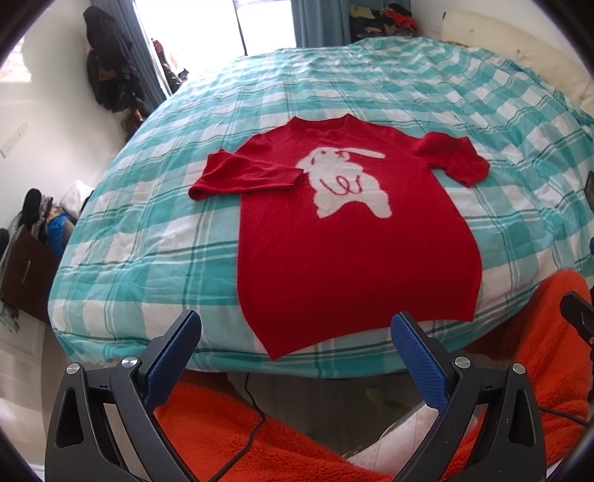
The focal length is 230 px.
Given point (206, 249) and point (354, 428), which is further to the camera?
point (354, 428)

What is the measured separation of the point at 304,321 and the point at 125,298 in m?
0.284

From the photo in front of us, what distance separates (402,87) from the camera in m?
0.679

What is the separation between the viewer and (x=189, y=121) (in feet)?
2.152

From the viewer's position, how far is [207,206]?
0.393 m

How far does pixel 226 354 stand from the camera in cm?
27.7

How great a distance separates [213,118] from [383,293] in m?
0.677

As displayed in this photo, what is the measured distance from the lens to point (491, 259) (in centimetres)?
27.4

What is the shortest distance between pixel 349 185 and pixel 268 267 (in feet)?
0.626

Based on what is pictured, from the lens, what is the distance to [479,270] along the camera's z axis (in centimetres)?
26.4

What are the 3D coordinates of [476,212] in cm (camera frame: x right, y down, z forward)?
(32.2, -5.4, 32.3)

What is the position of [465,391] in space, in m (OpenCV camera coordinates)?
(0.054, 0.047, 0.048)

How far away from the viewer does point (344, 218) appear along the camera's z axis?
0.330 metres

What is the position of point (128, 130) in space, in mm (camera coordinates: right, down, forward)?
(-1896, -1267, 1889)

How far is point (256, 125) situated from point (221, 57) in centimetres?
264.4

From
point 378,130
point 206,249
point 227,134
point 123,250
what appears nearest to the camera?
point 206,249

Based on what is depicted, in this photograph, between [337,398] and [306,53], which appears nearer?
[337,398]

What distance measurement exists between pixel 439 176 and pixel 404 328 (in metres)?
0.413

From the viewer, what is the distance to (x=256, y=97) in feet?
2.221

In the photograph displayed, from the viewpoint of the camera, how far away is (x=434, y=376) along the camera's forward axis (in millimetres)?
63

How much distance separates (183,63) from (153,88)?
2.766ft

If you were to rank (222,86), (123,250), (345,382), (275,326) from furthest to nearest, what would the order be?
(222,86)
(345,382)
(123,250)
(275,326)

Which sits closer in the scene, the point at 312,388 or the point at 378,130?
the point at 378,130
